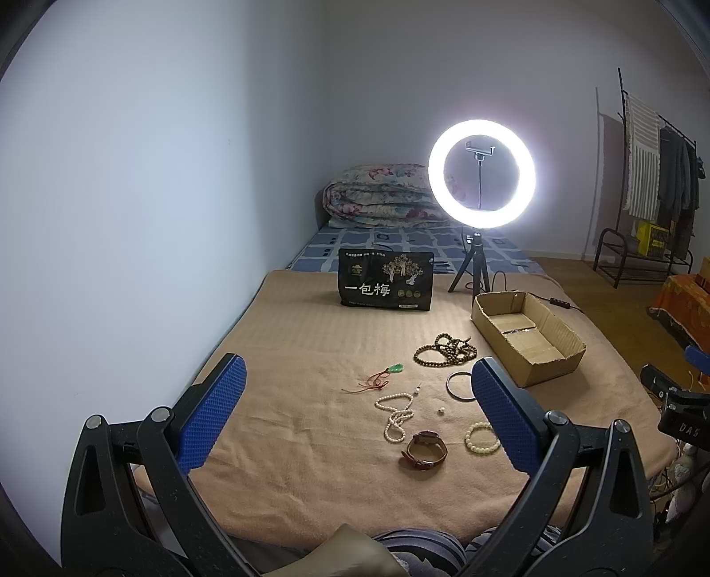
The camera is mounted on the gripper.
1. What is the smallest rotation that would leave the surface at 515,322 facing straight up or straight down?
1°.
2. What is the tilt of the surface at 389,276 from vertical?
13°.
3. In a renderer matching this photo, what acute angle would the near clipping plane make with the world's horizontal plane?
63°.
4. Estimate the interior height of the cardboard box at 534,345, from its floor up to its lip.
5.9 centimeters.
